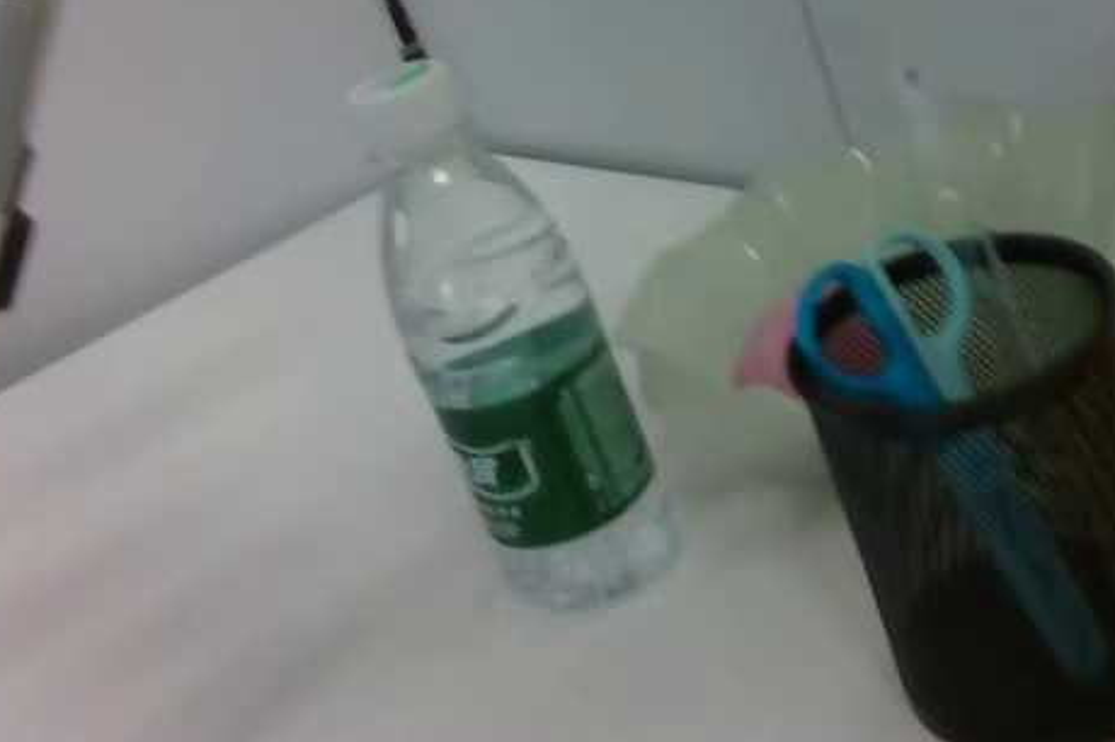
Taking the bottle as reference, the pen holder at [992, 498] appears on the right side in the photo.
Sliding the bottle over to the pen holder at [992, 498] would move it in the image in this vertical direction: down.
